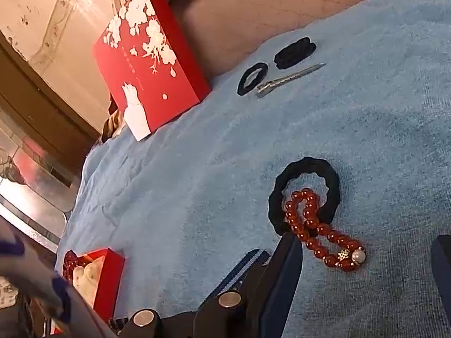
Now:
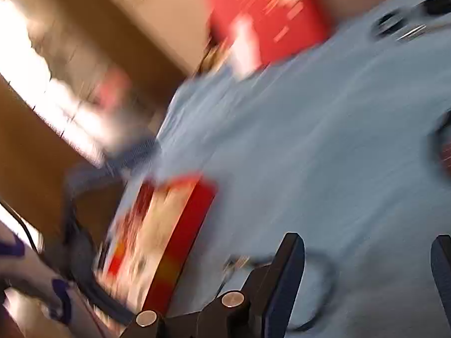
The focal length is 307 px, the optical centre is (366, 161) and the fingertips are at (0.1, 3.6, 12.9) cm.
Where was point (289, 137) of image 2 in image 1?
[172, 205]
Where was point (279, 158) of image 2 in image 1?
[165, 226]
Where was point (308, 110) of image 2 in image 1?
[185, 176]
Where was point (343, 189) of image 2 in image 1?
[212, 254]
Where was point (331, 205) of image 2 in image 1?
[204, 269]
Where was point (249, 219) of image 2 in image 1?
[149, 287]
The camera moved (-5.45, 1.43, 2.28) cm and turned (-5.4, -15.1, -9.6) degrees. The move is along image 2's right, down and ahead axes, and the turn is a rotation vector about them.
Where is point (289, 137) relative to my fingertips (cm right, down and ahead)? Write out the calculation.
Match in image 1: (172, 205)
Lens distortion: too large to triangulate
Estimated depth: about 31.3 cm
Right of the camera = (x - centre x) * depth / focal length = (289 - 366) * 31.3 / 307 = -7.9 cm
Down from the camera = (y - centre y) * depth / focal length = (137 - 161) * 31.3 / 307 = -2.4 cm
From the fingertips = (right, down, depth) - fingertips = (-7.9, -2.4, 31.3) - (0.1, 3.6, 12.9) = (-8.0, -6.0, 18.4) cm
Between the fingers? no
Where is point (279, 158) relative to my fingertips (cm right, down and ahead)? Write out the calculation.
Match in image 1: (165, 226)
Lens distortion: too large to triangulate
Estimated depth: about 30.1 cm
Right of the camera: about -8.7 cm
Down from the camera: about -0.3 cm
From the fingertips = (right, down, depth) - fingertips = (-8.7, -0.3, 30.1) - (0.1, 3.6, 12.9) = (-8.8, -3.9, 17.2) cm
Between the fingers? no
